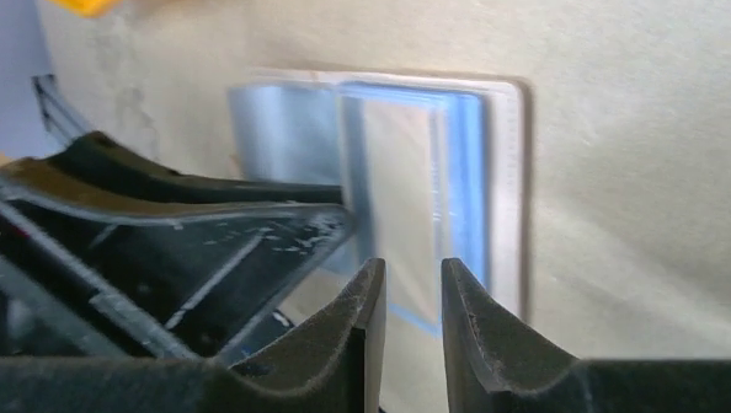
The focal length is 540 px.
<question>Which is closer to the camera if you compare pixel (682, 242) and pixel (303, 21)?</question>
<answer>pixel (682, 242)</answer>
<question>How far into the scene is pixel (345, 75), counting from the camera? (in inches)</question>
<answer>8.7</answer>
<question>Depth of pixel (47, 130) from the viewer? (in inches)</question>
<answer>25.9</answer>
<question>What's the depth to pixel (497, 188)? (in inches)</question>
<answer>7.0</answer>
<question>How far from the camera would you say pixel (543, 100) is? (in inches)</question>
<answer>6.1</answer>
<question>Need depth of pixel (163, 322) from the camera. (in inches)</question>
<answer>8.0</answer>
<question>What's the distance between pixel (303, 21) and pixel (682, 242)? (in inches)</question>
<answer>6.8</answer>
